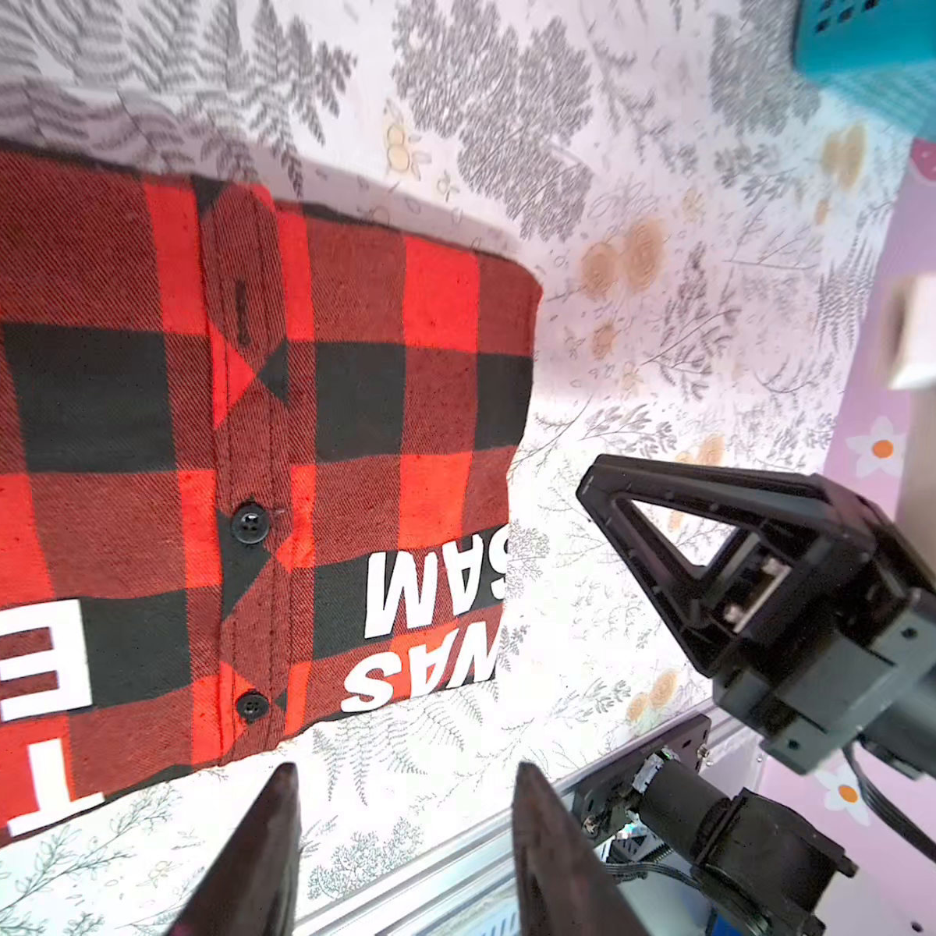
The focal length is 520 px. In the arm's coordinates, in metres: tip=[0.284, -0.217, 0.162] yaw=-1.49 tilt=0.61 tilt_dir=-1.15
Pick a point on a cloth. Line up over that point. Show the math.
Cloth: at (174, 398)
Where the gripper would land: (234, 556)
Error right in the picture ≈ -0.013 m
Error up in the picture ≈ 0.053 m
Picture right, in the arm's axes = (cos(yaw), sin(yaw)) = (cos(-1.49), sin(-1.49)) = (0.081, -0.997)
Picture up, in the arm's axes = (-sin(yaw), cos(yaw)) = (0.997, 0.081)
Move = error right · picture right + error up · picture up = -0.013 · (0.081, -0.997) + 0.053 · (0.997, 0.081) = (0.052, 0.017) m
Goal = tip + move = (0.284, -0.217) + (0.052, 0.017) = (0.336, -0.200) m
Distance to move = √(0.052² + 0.017²) = 0.055 m
Lined up before the move (within 0.02 m)? 0.055 ≥ 0.02, so no
